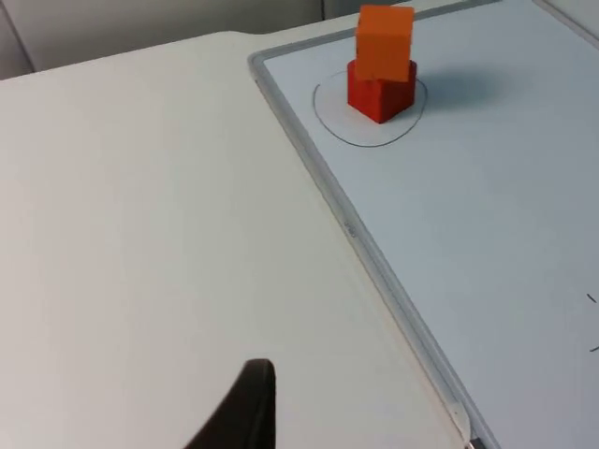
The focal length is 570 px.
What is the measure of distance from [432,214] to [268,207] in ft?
0.488

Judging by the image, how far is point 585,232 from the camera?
488mm

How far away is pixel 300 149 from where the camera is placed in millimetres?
575

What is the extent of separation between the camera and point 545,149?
55.7cm

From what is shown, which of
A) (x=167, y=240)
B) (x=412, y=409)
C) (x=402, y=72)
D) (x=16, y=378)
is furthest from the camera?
(x=402, y=72)

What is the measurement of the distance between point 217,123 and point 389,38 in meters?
0.202

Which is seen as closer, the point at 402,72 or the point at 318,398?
the point at 318,398

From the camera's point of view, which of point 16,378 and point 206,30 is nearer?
point 16,378

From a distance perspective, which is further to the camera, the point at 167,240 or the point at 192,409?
the point at 167,240

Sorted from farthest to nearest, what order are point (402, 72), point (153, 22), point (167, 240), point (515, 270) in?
point (153, 22)
point (402, 72)
point (167, 240)
point (515, 270)

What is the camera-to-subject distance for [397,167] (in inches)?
21.61

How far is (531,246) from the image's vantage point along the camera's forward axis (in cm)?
48.0

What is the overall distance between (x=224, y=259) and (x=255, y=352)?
0.313ft

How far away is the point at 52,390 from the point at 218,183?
0.762 ft

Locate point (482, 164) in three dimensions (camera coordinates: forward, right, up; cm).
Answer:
(54.7, 17.1, 6.7)

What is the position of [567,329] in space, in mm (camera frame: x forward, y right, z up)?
(428, 196, -70)

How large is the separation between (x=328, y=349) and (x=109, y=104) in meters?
0.393

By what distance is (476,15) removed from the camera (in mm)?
725

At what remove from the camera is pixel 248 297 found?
0.463 m

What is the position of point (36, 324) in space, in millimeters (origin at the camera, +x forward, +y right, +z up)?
(456, -210, -70)

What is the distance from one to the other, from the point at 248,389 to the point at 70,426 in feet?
1.161

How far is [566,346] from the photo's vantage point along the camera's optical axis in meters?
0.419

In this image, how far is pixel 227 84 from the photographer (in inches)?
25.94
